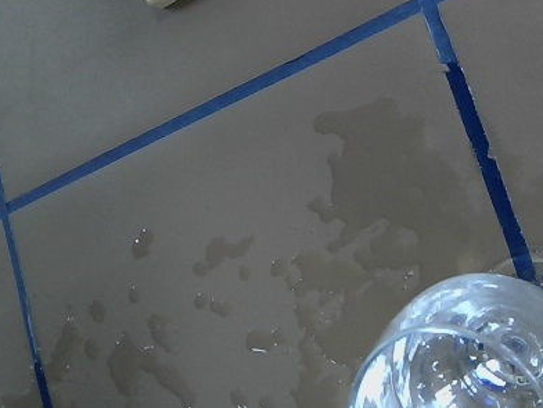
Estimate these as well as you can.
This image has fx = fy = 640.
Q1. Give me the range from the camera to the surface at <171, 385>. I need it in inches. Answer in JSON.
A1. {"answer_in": 19.3}

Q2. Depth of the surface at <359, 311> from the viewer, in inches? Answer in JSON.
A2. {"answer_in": 16.2}

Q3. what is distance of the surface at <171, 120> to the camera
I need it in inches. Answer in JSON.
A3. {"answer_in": 19.0}

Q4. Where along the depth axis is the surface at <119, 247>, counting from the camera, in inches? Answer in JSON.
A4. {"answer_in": 20.2}

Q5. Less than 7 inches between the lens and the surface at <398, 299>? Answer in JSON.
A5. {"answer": false}

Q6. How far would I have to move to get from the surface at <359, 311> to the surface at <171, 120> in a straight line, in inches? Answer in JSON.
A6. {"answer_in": 7.8}

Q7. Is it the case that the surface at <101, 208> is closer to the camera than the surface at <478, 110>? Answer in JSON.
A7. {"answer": false}

